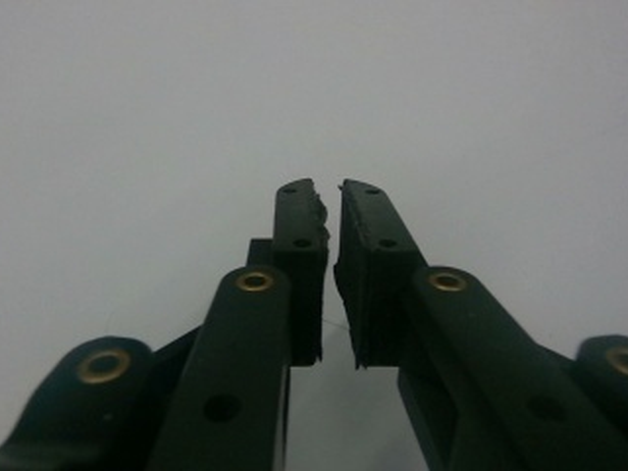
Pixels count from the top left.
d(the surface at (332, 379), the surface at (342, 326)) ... 16 millimeters
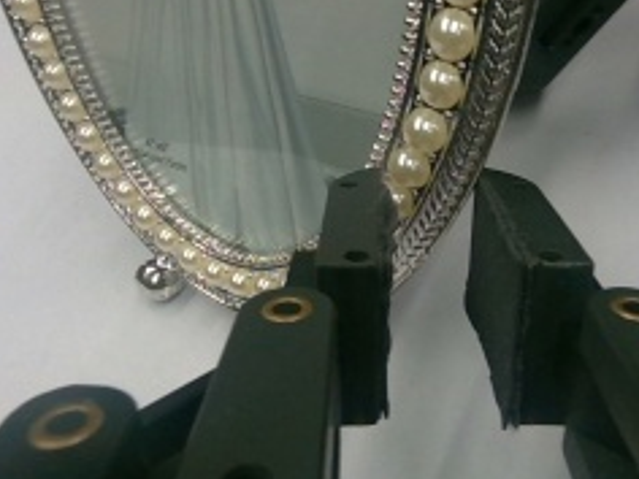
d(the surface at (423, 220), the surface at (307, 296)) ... 40 millimeters
